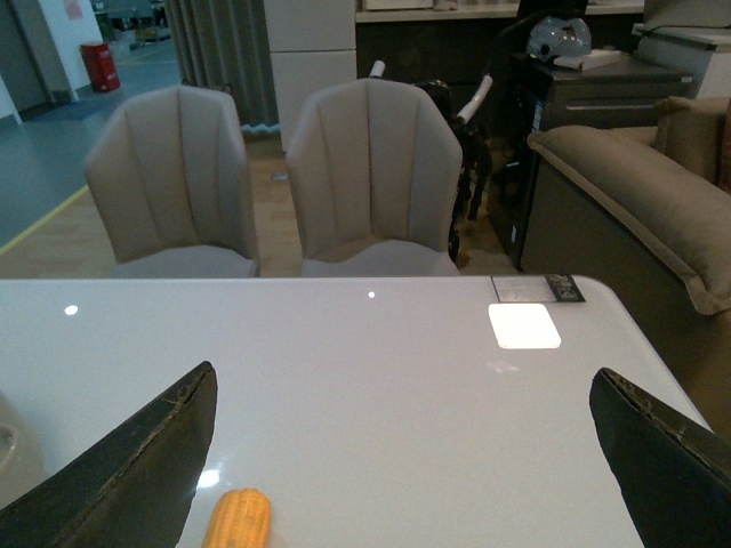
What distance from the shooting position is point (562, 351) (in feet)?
2.11

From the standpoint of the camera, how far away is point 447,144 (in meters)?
1.04

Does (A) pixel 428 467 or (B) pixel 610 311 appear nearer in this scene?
(A) pixel 428 467

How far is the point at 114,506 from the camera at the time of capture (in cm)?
6.6

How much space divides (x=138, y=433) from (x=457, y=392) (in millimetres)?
541

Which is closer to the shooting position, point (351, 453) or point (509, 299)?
point (351, 453)

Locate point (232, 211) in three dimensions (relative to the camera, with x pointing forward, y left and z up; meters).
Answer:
(1.138, 0.334, 0.169)

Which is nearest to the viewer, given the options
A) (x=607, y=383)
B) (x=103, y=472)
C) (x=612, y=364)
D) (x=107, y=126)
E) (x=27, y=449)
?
(x=103, y=472)

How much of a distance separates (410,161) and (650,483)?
1.06 metres

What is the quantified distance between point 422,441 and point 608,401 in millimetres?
451

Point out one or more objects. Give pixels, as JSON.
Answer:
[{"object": "dark sofa", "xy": [640, 194]}]

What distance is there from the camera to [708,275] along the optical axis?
915 mm

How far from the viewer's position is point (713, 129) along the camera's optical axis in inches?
52.11

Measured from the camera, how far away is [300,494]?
17.90 inches

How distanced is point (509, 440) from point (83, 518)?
520mm

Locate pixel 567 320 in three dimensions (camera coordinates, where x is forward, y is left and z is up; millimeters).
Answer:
(701, -311, -64)

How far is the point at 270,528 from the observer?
0.42 metres

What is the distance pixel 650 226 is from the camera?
108.4cm
